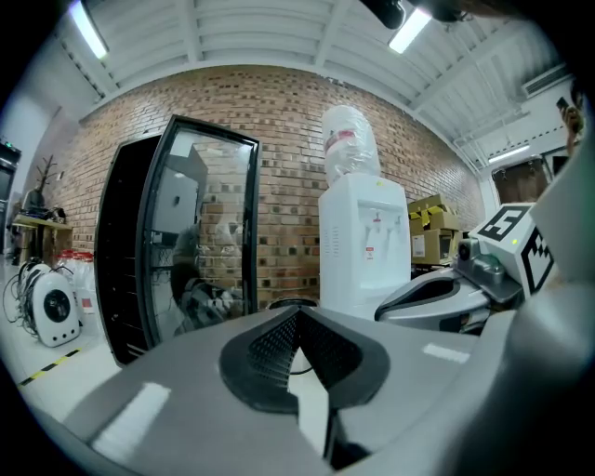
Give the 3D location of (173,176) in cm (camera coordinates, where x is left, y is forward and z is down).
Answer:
(39.6, 33.9, -19.6)

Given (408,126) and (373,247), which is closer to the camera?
(373,247)

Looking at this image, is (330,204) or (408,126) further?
(408,126)

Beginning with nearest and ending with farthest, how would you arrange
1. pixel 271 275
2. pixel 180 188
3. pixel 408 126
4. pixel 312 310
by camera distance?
1. pixel 312 310
2. pixel 180 188
3. pixel 271 275
4. pixel 408 126

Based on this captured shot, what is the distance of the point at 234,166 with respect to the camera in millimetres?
472

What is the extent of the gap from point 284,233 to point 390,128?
161.0cm

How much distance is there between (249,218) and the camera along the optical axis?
472 millimetres

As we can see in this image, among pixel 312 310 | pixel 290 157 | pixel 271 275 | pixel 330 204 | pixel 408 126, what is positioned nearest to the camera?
pixel 312 310

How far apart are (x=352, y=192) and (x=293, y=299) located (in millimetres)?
607

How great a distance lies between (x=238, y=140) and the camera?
0.473 metres

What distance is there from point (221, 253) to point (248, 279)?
0.420 feet

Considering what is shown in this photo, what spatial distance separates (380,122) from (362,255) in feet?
5.171

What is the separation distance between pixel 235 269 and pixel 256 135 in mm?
870

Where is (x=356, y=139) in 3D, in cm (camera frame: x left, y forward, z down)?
(-25.5, 50.5, -42.0)

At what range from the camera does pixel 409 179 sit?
42.90 inches

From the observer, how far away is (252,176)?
0.491m

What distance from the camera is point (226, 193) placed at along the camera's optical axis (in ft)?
1.496

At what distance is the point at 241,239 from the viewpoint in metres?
0.471

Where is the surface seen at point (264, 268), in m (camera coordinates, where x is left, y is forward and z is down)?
(0.181, 0.751, 0.172)

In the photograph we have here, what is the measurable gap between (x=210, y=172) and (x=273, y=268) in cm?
55.4

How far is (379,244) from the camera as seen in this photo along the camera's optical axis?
1.550 ft

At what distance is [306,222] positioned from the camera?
82.1 cm

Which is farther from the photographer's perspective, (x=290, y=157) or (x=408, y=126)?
(x=408, y=126)
